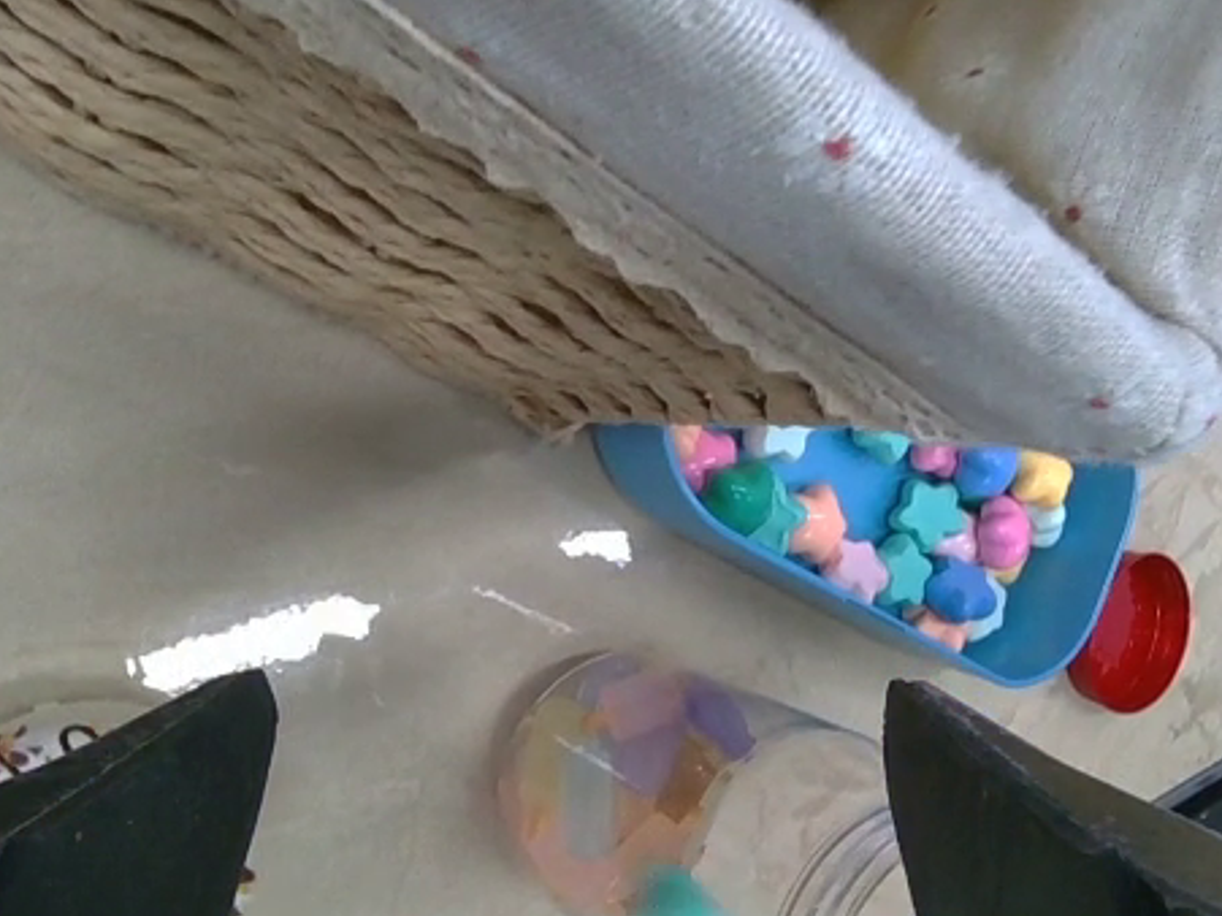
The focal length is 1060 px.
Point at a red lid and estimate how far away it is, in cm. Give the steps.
Location: (1131, 659)
Opposite edges: (1105, 706), (1175, 563)
Apparent span = √((1175 − 1105)² + (706 − 563)²) = 159 px
Actual span ≈ 6.5 cm
Distance = focal length × actual span / apparent span = 1060 × 6.5 / 159 = 43.3 cm
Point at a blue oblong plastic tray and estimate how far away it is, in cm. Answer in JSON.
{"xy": [1058, 597], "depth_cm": 35.5}
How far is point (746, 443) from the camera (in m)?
0.299
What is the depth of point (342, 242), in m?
0.178
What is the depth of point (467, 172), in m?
0.137
